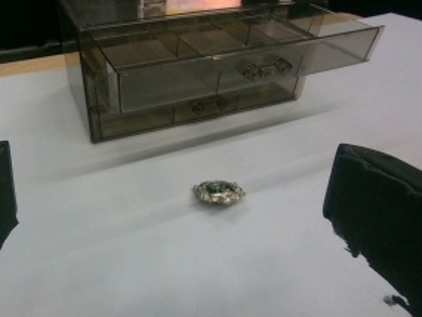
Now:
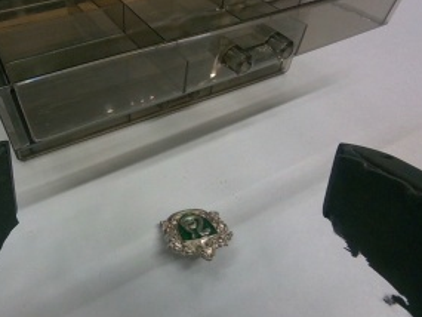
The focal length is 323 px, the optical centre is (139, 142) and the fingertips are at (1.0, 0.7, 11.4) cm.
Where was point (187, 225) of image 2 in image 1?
[213, 187]
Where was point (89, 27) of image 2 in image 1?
[151, 53]
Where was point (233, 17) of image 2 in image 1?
[252, 47]
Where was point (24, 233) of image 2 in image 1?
[95, 187]
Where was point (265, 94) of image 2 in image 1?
[279, 113]
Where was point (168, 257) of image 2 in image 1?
[198, 207]
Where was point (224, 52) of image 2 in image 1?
[244, 68]
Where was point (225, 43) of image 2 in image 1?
[246, 63]
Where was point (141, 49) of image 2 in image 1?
[187, 60]
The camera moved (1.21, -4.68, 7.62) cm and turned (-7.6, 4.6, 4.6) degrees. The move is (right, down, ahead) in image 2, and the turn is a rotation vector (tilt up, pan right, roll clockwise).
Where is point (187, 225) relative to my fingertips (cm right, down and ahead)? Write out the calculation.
In image 1: (213, 187)
Lens distortion: small
With the camera's turn undone = (213, 187) rotated by (7.6, -4.6, -4.6) degrees = (187, 139)
Shift in y = 139 - 225 = -86 px
Pixels from centre = 139 - 142 = -3 px
Depth = (focal length × move down - pixels from centre × move ahead) / shift = (323 × (-4.68) - (-3) × 7.62) / (-86) = (-1511.64 - (-22.86)) / (-86) = -1488.78 / (-86) = 17.3 cm
Right of the camera = (x - centre x) × depth / focal length = (187 - 139) × 17.3 / 323 = 2.6 cm
Down from the camera = (y - centre y) × depth / focal length = (225 - 142) × 17.3 / 323 = 4.4 cm
Offset = (right, down, depth) - fingertips = (2.6, 4.4, 17.3) - (1.0, 0.7, 11.4) = (1.6, 3.7, 5.9) cm
If I closed now, would that point be between the fingertips? no
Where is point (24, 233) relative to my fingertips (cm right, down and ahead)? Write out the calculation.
In image 1: (95, 187)
Lens distortion: small
With the camera's turn undone = (95, 187) rotated by (7.6, -4.6, -4.6) degrees = (71, 149)
Shift in y = 149 - 233 = -84 px
Pixels from centre = 149 - 142 = 7 px
Depth = (focal length × move down - pixels from centre × move ahead) / shift = (323 × (-4.68) - 7 × 7.62) / (-84) = (-1511.64 - 53.34) / (-84) = -1564.98 / (-84) = 18.6 cm
Right of the camera = (x - centre x) × depth / focal length = (24 - 139) × 18.6 / 323 = -6.6 cm
Down from the camera = (y - centre y) × depth / focal length = (233 - 142) × 18.6 / 323 = 5.2 cm
Offset = (right, down, depth) - fingertips = (-6.6, 5.2, 18.6) - (1.0, 0.7, 11.4) = (-7.6, 4.5, 7.2) cm
If I closed now, would that point be between the fingertips? no
